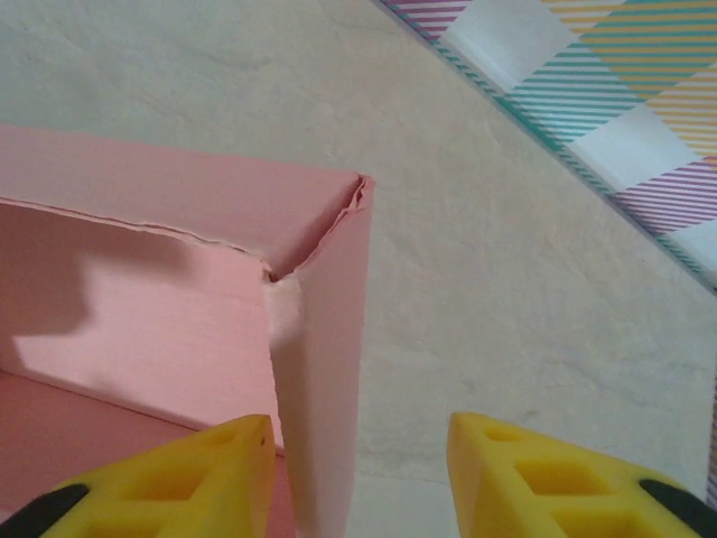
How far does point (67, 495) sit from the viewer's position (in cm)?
6.3

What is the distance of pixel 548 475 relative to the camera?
72mm

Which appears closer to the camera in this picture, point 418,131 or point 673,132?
point 418,131

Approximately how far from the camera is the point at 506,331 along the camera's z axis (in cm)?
37.2

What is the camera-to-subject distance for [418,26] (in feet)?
1.359

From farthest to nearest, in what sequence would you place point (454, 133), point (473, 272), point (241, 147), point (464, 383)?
point (454, 133) > point (473, 272) > point (464, 383) > point (241, 147)

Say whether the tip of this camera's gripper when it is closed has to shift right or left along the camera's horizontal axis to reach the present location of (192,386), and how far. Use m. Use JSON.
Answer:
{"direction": "left", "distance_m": 0.060}

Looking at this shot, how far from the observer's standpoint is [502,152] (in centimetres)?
41.4

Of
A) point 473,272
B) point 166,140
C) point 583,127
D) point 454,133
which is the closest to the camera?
point 166,140

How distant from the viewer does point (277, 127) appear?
1.038ft

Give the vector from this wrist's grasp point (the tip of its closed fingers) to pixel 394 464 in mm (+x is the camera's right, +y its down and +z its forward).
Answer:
(27, 99, 210)

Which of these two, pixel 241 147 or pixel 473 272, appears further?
pixel 473 272

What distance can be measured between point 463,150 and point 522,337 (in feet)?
0.565

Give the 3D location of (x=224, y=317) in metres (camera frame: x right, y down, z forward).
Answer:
(-0.041, 0.015, 0.140)

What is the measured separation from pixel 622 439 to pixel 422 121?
13.58 inches

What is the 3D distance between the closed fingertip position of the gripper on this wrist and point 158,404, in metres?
0.109

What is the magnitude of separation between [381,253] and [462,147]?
0.138 meters

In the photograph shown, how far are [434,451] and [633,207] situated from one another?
0.376 m

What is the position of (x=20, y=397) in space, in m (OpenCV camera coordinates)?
(-0.129, 0.049, 0.170)

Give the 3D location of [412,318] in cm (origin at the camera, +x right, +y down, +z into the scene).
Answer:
(4.5, 3.7, 33.3)

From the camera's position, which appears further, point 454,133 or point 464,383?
point 454,133

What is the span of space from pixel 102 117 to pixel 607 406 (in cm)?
46.9

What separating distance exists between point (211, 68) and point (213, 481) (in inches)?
11.94

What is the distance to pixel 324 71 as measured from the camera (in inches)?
13.56

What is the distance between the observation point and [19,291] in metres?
0.152

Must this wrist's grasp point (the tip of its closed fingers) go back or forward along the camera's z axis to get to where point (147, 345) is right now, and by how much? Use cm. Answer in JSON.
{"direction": "forward", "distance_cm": 6.1}

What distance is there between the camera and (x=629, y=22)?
1.129ft
